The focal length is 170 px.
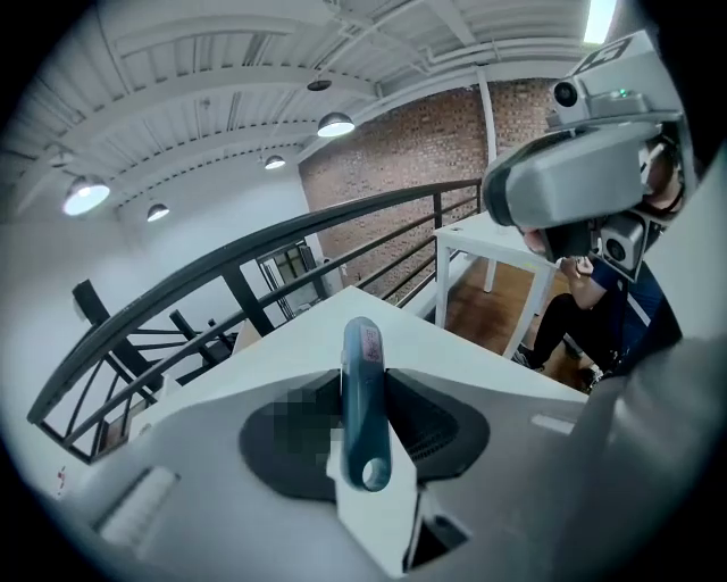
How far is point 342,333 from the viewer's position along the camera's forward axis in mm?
384

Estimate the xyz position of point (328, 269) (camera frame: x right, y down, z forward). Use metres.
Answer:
(-0.162, -0.081, 0.774)

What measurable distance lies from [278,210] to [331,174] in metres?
2.256

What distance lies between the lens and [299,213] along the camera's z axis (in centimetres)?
575.4

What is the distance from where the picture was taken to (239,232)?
4.520 metres

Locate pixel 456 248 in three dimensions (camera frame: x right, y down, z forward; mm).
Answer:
(471, -202, 812)

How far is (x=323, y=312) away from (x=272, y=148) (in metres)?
6.529

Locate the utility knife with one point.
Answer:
[365,391]

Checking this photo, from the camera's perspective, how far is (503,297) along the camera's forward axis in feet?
4.548

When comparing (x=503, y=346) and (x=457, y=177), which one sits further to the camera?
(x=457, y=177)

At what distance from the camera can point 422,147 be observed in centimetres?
234.3

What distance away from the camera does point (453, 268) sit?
182.2 centimetres

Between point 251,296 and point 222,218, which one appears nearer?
point 251,296

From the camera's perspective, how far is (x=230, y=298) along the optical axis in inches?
179.69

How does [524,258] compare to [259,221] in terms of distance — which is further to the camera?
[259,221]

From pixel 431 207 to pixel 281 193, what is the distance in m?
4.880

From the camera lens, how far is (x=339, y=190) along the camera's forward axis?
4356 millimetres

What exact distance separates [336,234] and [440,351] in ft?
18.591
